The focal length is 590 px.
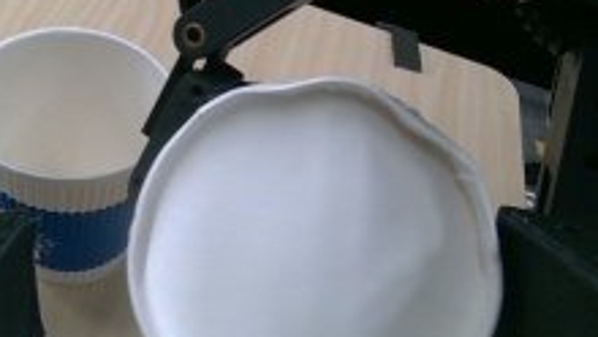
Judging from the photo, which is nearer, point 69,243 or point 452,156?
point 452,156

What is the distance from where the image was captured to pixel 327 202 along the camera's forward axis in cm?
9.7

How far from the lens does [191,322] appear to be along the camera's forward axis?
0.093 m

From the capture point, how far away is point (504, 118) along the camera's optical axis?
44.5 centimetres

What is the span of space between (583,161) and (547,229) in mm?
35

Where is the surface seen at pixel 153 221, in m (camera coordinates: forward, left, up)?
(0.094, 0.024, -0.009)

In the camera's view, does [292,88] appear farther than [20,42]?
No

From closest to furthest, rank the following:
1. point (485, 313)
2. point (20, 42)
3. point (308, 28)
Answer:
point (485, 313) < point (20, 42) < point (308, 28)

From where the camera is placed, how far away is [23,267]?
0.086 meters

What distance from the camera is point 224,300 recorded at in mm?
94

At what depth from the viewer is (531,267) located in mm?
85

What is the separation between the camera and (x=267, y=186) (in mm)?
96

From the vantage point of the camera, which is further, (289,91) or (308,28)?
(308,28)

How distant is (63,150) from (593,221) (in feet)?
0.703

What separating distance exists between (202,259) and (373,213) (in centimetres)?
2.9

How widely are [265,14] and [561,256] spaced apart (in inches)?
2.70

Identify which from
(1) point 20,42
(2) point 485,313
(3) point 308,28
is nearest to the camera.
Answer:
(2) point 485,313

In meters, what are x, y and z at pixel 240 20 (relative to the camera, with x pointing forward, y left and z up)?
(0.119, 0.012, 0.029)

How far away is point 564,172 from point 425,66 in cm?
35.3

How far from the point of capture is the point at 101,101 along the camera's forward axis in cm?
24.9

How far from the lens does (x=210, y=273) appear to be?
0.094 metres

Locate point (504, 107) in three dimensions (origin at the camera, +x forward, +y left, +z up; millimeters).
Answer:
(455, -144, 43)

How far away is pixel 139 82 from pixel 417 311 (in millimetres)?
175
